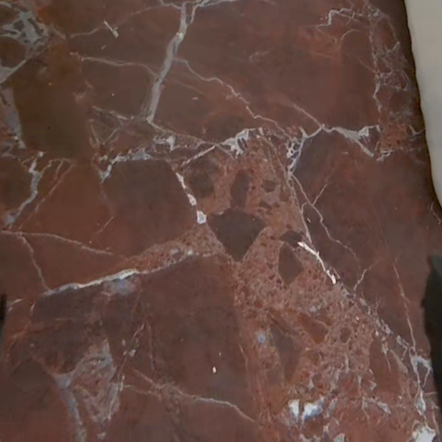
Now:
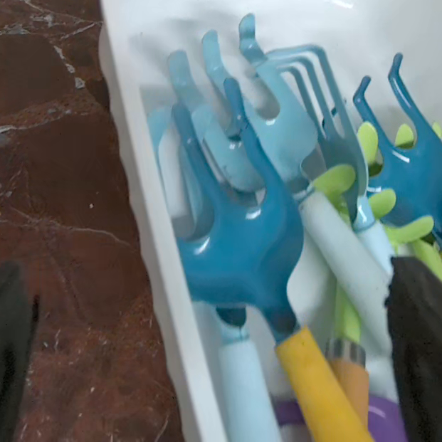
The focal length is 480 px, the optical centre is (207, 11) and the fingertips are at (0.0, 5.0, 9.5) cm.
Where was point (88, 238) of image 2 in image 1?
[212, 410]
